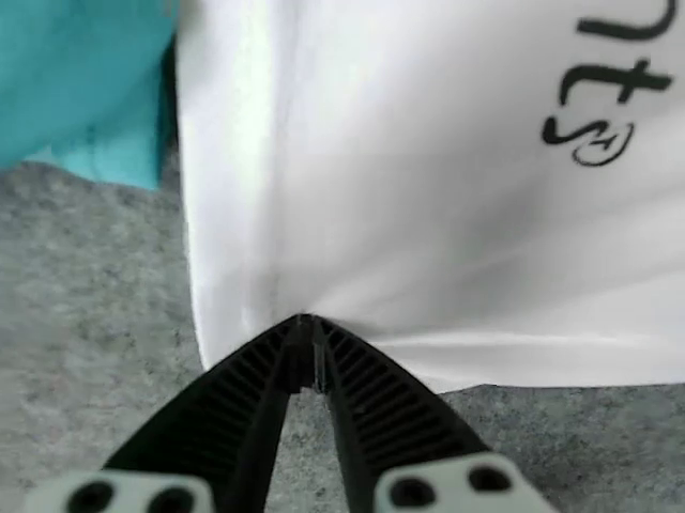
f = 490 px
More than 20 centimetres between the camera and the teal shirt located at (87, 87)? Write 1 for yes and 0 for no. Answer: 0
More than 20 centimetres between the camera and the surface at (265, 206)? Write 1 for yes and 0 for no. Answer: 0
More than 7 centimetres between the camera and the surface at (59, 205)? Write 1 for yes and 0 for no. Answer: 1
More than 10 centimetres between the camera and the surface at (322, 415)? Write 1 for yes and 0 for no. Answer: 1
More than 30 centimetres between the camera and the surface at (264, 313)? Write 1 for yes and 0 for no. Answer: 0
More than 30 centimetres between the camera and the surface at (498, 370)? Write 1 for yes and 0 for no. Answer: 0
